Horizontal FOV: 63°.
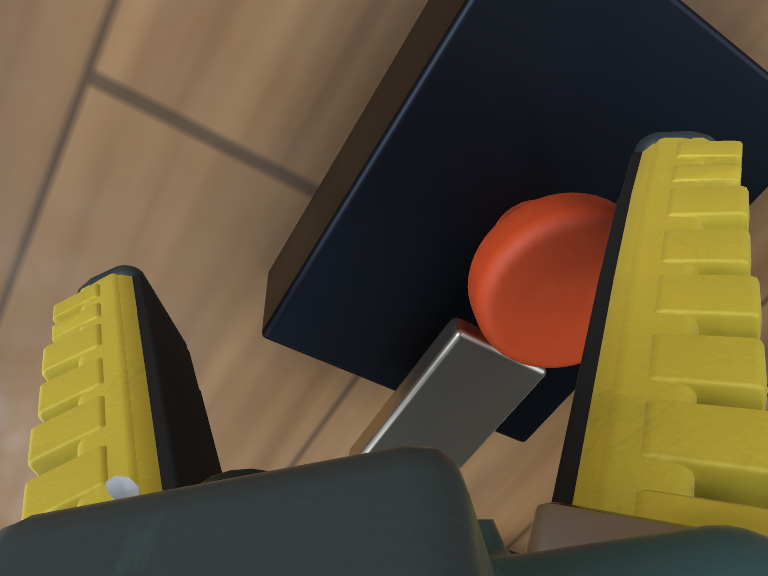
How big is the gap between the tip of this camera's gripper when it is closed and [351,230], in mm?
25

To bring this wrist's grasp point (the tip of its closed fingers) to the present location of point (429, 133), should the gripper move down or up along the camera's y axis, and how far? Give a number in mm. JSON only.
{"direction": "up", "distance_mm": 31}

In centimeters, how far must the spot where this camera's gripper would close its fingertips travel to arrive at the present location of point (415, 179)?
2.7

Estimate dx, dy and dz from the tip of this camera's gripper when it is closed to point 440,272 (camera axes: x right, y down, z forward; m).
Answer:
(0.015, 0.003, 0.032)

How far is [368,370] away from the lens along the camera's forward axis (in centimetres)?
19.0

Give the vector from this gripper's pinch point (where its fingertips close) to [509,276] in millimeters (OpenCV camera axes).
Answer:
(27, 5, -4)

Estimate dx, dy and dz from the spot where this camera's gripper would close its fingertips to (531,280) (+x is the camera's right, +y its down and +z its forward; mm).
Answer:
(33, 6, -3)

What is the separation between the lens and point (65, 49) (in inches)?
6.55

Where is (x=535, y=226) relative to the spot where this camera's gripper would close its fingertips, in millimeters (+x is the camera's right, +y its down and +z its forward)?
(32, -6, -8)

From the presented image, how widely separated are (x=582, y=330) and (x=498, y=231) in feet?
0.106

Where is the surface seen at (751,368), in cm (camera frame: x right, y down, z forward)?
(4.3, 0.9, 7.2)

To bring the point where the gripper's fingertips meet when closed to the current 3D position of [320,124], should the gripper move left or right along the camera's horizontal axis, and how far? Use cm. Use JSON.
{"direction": "left", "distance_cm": 1.9}

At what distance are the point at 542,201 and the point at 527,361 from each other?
0.129ft

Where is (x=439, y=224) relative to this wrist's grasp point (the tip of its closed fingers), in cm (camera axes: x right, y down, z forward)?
(1.4, -1.0, 2.4)

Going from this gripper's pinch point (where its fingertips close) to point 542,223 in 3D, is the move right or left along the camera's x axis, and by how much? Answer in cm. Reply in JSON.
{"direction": "right", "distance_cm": 3.4}

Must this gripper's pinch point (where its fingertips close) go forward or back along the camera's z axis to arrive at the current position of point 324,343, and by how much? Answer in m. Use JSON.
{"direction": "forward", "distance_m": 0.041}

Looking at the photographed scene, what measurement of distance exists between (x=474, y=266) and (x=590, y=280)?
1.04 inches

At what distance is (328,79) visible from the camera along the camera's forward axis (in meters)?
0.177

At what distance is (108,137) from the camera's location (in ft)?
0.590

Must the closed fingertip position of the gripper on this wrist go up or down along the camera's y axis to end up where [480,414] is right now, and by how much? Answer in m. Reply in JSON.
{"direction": "down", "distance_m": 0.041}
